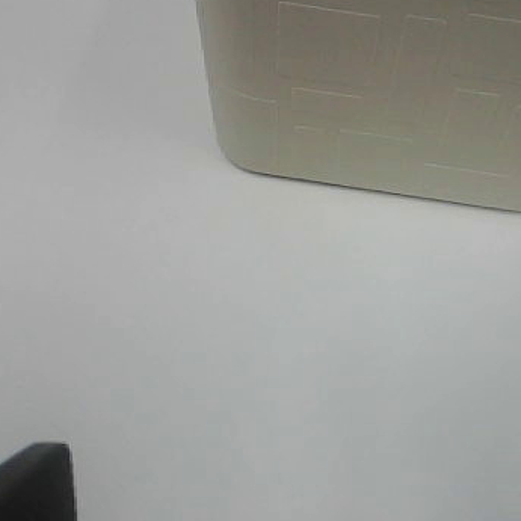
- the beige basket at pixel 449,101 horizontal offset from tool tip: 68 millimeters right
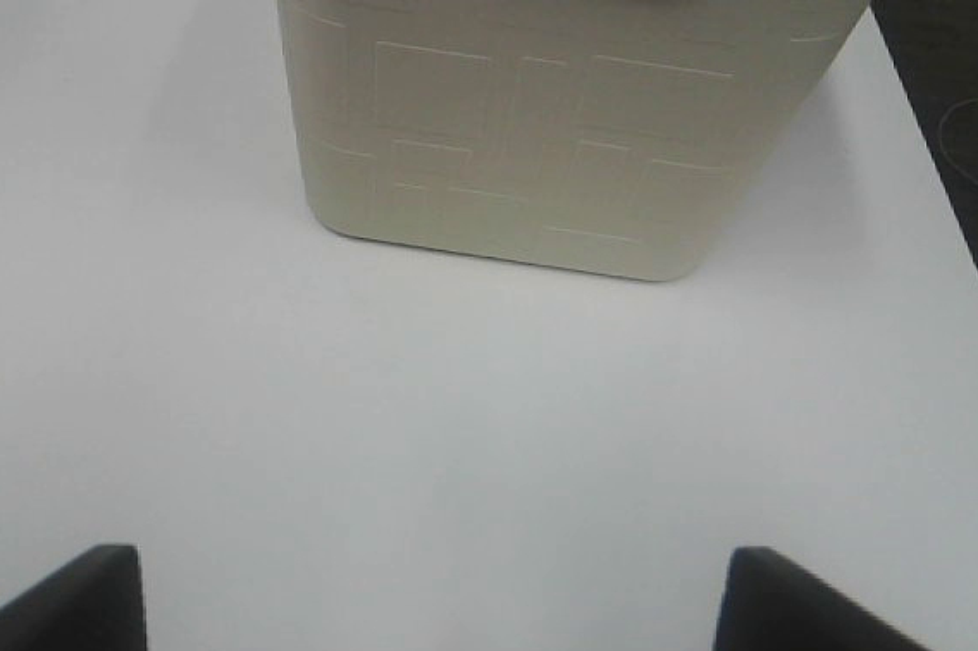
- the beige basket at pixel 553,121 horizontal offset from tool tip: 57 millimeters right
